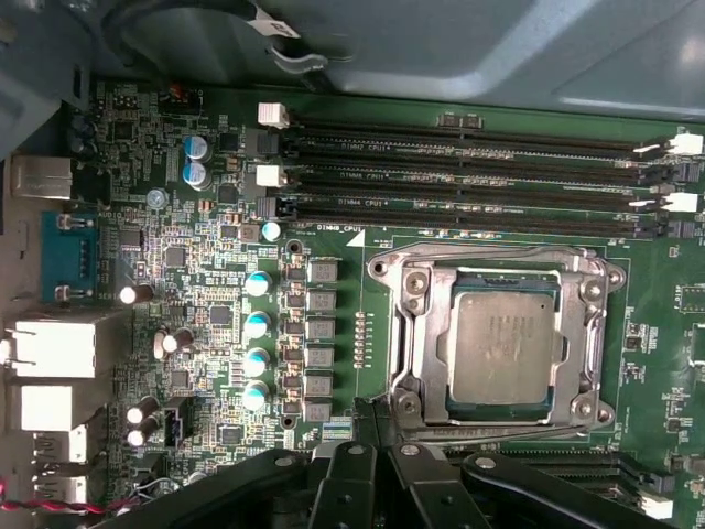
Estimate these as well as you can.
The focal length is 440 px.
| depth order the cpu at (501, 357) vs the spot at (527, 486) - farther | The cpu at (501, 357). |
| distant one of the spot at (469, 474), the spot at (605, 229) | The spot at (605, 229). |
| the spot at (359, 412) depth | 15.2 centimeters. |
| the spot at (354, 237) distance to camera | 16.6 centimeters. |
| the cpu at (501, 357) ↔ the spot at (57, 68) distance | 16.5 centimeters. |
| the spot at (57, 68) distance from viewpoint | 10.7 centimeters. |
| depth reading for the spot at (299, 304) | 16.5 centimeters. |
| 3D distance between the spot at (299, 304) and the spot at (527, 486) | 9.8 centimeters. |
